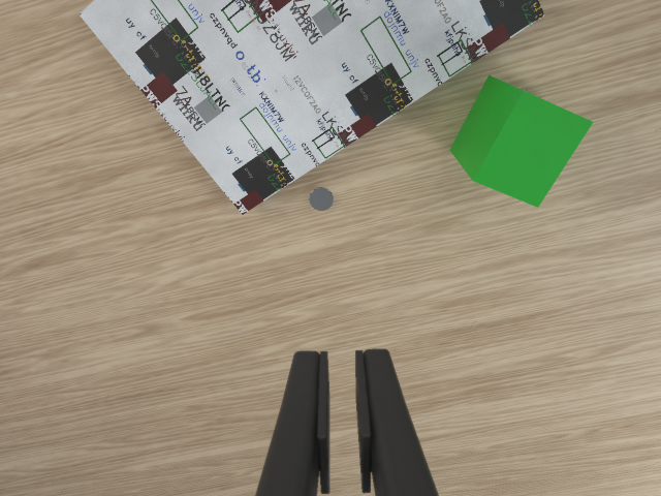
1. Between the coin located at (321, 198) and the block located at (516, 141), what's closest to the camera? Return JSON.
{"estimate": "block"}
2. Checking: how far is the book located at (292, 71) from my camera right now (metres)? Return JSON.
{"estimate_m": 0.321}
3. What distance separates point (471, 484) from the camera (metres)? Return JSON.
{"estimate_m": 0.525}
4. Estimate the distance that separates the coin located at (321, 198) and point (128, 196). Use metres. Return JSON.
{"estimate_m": 0.157}
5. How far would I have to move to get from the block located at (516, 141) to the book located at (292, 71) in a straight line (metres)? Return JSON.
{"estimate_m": 0.153}
